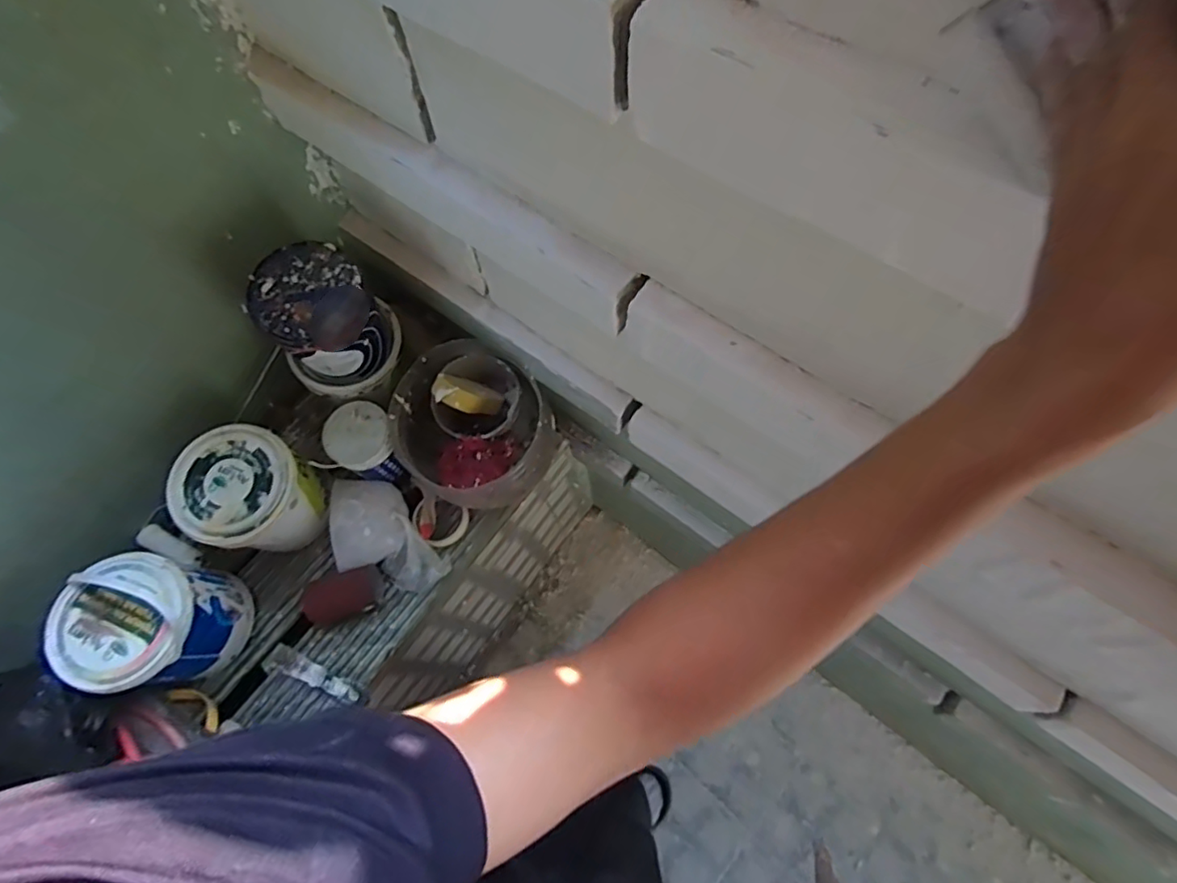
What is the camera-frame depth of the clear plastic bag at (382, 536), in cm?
98.7
